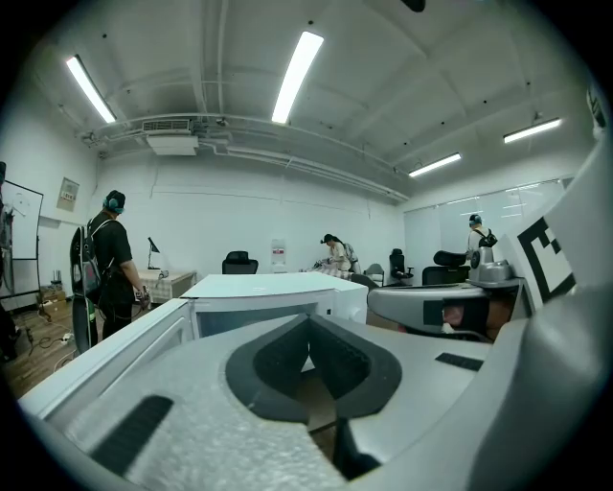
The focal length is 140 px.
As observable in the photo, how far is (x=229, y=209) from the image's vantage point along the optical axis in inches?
95.18

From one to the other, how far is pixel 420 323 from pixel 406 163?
4731mm

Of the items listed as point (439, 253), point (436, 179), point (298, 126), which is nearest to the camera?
point (439, 253)

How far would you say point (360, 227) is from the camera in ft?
11.609

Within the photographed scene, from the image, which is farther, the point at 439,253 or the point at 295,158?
the point at 295,158

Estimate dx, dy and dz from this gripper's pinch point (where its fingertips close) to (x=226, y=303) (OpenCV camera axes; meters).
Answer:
(-0.172, 0.069, 0.153)

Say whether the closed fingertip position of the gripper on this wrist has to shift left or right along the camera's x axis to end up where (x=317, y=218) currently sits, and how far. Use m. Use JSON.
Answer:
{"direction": "right", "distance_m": 0.229}

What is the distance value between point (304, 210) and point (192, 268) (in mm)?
2386

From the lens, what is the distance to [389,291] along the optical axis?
120 millimetres

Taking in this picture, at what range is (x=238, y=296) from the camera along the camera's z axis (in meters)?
0.273

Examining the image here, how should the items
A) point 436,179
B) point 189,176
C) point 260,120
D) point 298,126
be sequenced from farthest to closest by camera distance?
point 436,179
point 298,126
point 189,176
point 260,120

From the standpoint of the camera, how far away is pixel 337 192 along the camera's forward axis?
3.353m

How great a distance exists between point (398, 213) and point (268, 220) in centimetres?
409.3

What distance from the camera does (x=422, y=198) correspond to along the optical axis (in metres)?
3.443

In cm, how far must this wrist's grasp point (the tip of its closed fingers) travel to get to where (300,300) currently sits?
23.6

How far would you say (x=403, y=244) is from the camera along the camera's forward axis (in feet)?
13.736

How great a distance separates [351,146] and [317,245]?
2004 mm

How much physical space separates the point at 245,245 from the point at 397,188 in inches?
175.90

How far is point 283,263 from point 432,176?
180.30 inches

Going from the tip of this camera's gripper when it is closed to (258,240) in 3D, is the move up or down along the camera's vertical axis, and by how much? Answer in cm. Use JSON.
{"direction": "up", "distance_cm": 12.0}

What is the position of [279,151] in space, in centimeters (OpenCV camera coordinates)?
(-54.6, -185.8, 257.9)

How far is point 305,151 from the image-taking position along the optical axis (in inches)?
110.92

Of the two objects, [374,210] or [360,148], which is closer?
[360,148]

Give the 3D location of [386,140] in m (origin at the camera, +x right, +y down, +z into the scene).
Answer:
(1.917, -2.484, 2.777)

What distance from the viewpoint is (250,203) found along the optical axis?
101.24 inches

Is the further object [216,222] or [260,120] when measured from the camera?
[216,222]

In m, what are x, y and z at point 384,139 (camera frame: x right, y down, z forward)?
(1.861, -2.494, 2.767)
